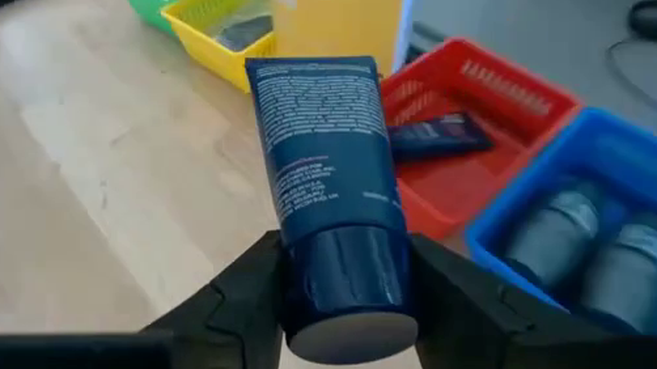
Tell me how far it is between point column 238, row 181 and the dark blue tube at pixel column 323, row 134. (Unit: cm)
Approx. 26.6 cm.
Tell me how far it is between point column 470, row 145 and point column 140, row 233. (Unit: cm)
Approx. 26.6 cm.
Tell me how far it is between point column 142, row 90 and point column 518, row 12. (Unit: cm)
Approx. 184.8 cm.
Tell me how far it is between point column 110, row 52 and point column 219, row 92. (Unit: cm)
Approx. 14.4 cm.
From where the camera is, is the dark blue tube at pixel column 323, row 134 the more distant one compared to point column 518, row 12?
Nope.
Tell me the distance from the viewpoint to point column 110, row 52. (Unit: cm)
Approx. 44.6 cm.
